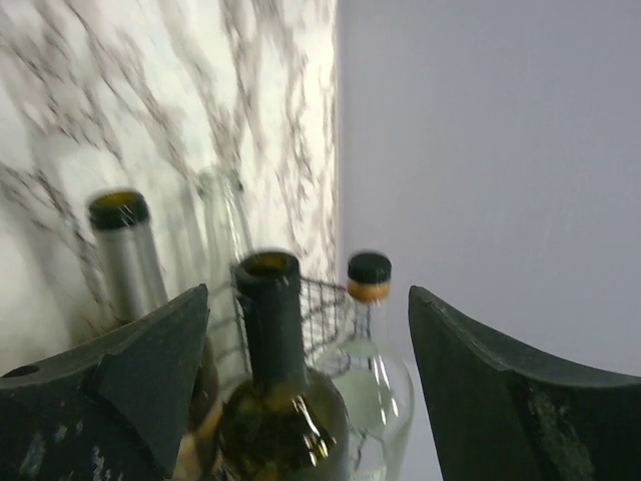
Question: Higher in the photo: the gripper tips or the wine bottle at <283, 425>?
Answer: The gripper tips.

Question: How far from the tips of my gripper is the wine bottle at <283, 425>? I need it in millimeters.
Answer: 88 mm.

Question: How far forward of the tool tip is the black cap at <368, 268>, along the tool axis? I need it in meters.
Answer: 0.07 m.

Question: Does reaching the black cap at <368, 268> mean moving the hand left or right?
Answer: Right.

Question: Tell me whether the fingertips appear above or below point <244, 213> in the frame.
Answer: Below.

